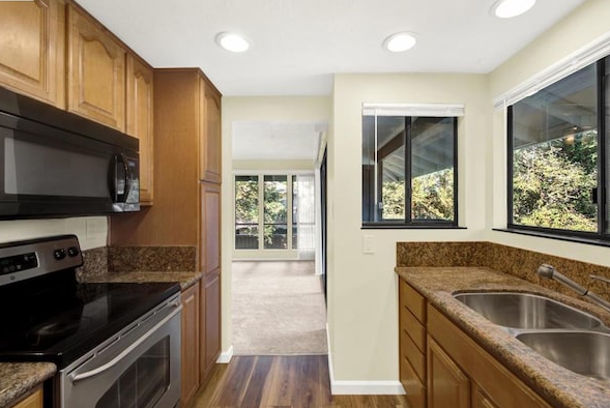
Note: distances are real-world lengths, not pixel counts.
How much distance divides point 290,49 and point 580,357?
82.0 inches

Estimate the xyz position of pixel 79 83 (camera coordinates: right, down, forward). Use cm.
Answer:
(-113, -60, 152)

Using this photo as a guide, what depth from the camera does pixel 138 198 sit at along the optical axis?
1.81m

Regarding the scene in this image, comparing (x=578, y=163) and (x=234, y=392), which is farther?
(x=234, y=392)

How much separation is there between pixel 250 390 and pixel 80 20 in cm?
253

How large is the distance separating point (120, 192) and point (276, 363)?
6.28 ft

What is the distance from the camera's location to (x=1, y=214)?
3.40 ft

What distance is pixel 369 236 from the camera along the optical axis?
2.21m

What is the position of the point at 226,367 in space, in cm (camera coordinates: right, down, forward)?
(-67, 140, 257)

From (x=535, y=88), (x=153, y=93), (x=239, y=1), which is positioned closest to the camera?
(x=239, y=1)

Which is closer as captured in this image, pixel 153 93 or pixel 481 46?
pixel 481 46

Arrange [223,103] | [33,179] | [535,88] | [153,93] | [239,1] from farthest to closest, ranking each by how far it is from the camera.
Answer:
[223,103] > [153,93] > [535,88] > [239,1] > [33,179]

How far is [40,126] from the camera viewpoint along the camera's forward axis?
119cm

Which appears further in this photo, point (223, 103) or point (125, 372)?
point (223, 103)

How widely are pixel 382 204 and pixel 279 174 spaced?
16.3 ft

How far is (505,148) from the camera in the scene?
212 centimetres

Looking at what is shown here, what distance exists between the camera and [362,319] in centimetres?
220

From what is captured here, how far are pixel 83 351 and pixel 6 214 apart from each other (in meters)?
0.54

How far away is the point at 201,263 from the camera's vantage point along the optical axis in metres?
2.17

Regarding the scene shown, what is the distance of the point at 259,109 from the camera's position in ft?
8.80

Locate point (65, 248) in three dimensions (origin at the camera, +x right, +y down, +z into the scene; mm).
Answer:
(-1343, 247, 1706)

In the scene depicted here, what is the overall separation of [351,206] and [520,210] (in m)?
1.16

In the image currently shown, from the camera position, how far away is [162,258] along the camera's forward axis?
2.14m
